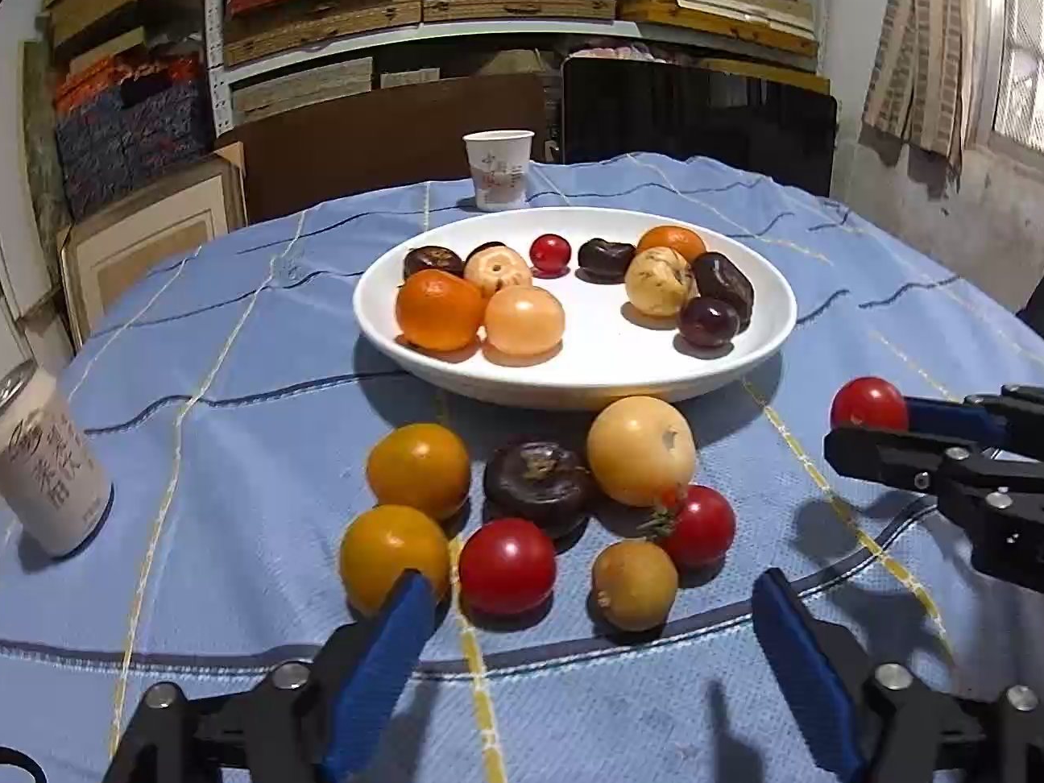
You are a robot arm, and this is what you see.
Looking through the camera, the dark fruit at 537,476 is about 6.9in away.
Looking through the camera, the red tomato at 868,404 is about 5.9in away.
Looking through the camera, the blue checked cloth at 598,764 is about 4.7in away.
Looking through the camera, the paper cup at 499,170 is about 17.3in away.
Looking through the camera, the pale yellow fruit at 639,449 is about 6.8in away.
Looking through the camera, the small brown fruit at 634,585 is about 5.6in away.
